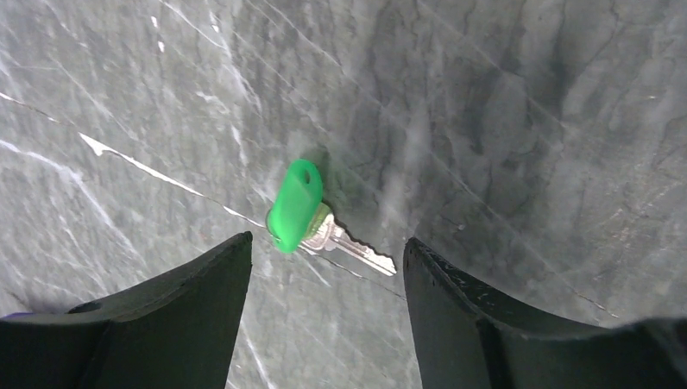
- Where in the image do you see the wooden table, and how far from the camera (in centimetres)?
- I don't see a wooden table.
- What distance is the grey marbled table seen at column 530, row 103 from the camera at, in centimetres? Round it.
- ~12cm
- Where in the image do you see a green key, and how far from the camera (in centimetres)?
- column 295, row 207, 16cm
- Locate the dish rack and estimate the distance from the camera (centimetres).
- I can't spot any dish rack.
